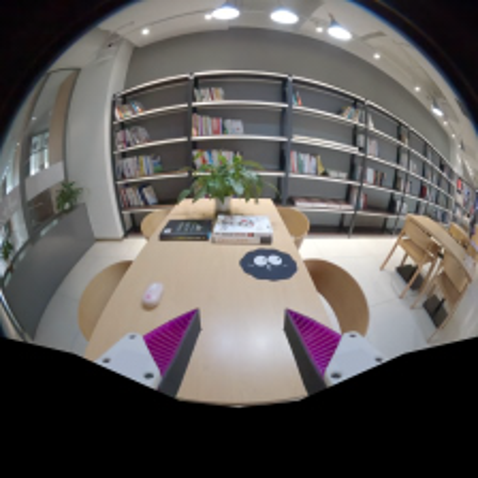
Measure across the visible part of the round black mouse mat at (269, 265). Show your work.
Physical size ≈ 20.7 cm
Edges: (242, 265), (295, 265)
Apparent size = 295 − 242 = 53 px
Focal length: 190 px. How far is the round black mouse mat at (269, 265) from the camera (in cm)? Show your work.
Depth = focal length × physical size / apparent size = 190 × 20.7 / 53 = 74.2 cm
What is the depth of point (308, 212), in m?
2.646
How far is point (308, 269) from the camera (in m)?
0.806
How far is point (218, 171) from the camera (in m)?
0.926
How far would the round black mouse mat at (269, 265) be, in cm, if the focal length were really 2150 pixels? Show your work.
Depth = focal length × physical size / apparent size = 2150 × 20.7 / 53 = 839.7 cm
